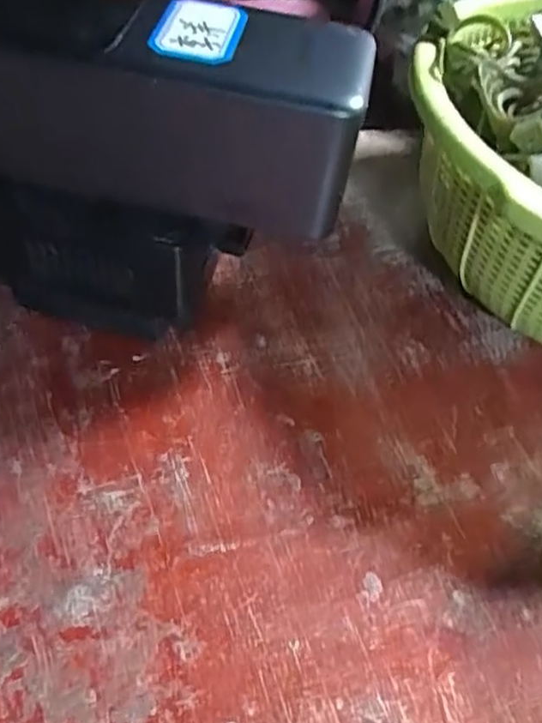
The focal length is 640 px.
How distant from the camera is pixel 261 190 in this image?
8.07 inches

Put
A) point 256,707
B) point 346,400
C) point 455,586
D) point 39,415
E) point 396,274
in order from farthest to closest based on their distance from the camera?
point 396,274 > point 346,400 > point 39,415 > point 455,586 > point 256,707

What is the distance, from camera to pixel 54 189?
0.208 meters

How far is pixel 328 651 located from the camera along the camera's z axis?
180 mm

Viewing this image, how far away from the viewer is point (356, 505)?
0.693ft

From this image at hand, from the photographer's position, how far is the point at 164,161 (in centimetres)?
20.8

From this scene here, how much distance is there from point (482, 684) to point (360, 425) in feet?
0.297

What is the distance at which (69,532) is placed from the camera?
0.632 feet

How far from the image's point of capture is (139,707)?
165 mm

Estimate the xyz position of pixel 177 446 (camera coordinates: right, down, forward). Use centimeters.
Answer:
(-3.2, 2.9, 21.7)

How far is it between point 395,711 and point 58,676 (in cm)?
9.3

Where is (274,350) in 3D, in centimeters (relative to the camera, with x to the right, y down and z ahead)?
(0.1, -0.4, 24.9)

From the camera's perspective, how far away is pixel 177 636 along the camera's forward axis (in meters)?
0.177

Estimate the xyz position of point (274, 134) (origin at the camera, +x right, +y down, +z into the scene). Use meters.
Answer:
(0.001, -0.067, 0.192)

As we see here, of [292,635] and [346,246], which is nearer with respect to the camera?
[292,635]

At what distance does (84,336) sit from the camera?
0.242m

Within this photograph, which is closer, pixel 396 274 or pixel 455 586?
pixel 455 586

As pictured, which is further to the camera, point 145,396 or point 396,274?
point 396,274

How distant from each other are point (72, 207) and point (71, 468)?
0.087 m

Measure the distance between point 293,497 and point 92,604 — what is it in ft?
0.234

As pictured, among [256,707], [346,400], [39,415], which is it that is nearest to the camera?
[256,707]

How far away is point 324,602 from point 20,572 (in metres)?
0.091

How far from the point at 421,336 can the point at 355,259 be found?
0.049 m
